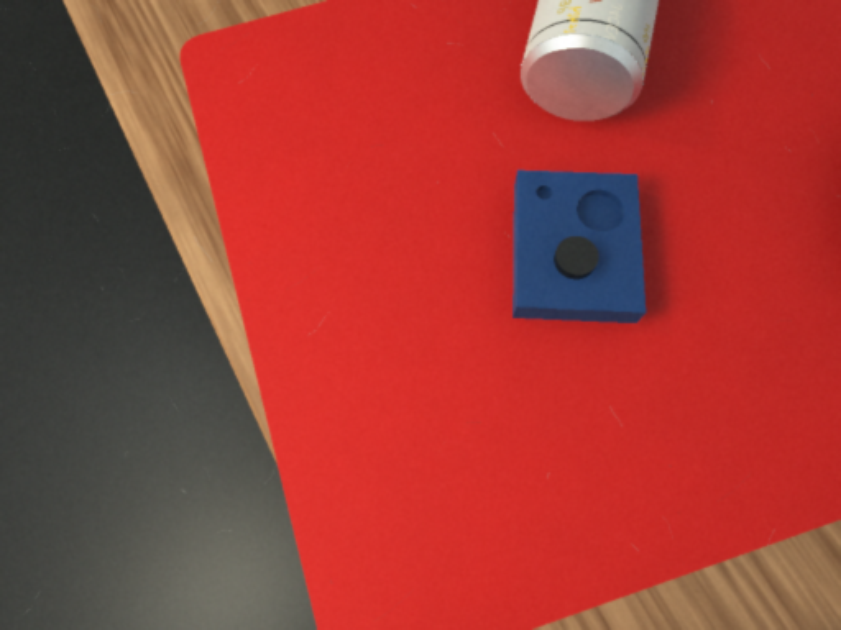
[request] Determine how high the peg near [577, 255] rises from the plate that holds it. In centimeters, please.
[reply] 0.6
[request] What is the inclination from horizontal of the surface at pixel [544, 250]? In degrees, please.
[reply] 1
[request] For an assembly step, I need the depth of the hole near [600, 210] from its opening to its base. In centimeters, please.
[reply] 0.5
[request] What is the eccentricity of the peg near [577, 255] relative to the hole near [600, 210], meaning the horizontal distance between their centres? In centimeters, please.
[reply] 3.3
